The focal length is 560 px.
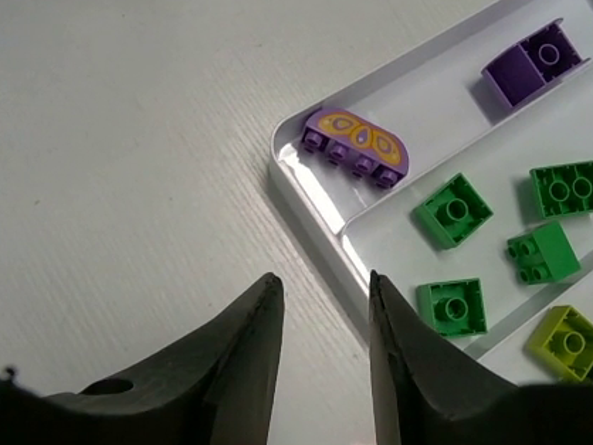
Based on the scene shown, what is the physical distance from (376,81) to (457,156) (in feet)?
0.230

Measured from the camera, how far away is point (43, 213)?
323 mm

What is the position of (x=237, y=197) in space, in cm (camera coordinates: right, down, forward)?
(-3.4, -1.5, 33.3)

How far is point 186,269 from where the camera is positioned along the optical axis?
1.062 feet

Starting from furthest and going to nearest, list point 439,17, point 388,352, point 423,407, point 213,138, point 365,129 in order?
point 439,17, point 213,138, point 365,129, point 388,352, point 423,407

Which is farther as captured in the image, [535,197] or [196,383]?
[535,197]

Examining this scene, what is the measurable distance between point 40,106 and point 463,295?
0.268 m

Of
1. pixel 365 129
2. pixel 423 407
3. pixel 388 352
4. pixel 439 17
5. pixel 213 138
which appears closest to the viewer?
pixel 423 407

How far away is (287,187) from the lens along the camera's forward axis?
30.8 centimetres

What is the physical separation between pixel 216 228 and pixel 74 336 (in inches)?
3.77

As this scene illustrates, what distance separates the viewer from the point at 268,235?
0.331 meters

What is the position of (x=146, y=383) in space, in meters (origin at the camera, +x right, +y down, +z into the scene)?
(-0.021, 0.022, 0.079)

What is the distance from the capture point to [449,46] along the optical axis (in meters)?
0.354

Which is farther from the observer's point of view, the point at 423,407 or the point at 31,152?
the point at 31,152

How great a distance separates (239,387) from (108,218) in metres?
0.251

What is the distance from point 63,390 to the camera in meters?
0.307

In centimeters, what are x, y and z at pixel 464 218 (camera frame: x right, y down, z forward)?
(9.9, -0.2, 32.1)

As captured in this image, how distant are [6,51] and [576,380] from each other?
382mm

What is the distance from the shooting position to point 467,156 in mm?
346

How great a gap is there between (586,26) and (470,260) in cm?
19.2

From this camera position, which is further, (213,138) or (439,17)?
(439,17)

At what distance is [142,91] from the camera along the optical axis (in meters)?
0.340

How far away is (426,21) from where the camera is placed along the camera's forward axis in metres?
0.364
